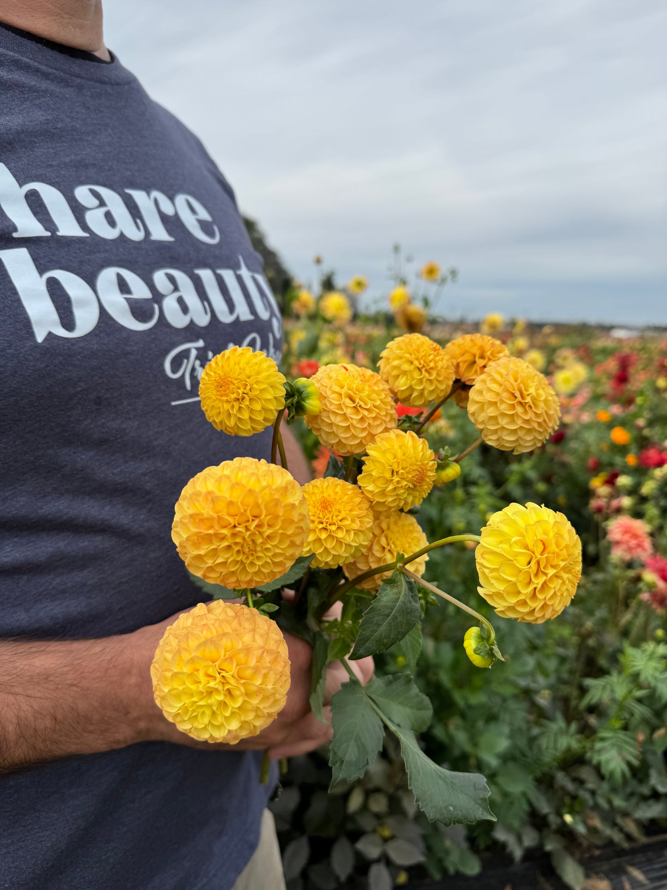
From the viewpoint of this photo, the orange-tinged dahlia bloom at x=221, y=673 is 14.6 in away.
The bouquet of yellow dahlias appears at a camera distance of 16.9 in.
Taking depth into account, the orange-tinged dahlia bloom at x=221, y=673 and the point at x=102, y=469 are 11.7 in apart.
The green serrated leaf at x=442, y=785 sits 17.7 in from the camera.
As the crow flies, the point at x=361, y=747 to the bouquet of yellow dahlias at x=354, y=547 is 5.2 in.
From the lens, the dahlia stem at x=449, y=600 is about 15.6 in away.
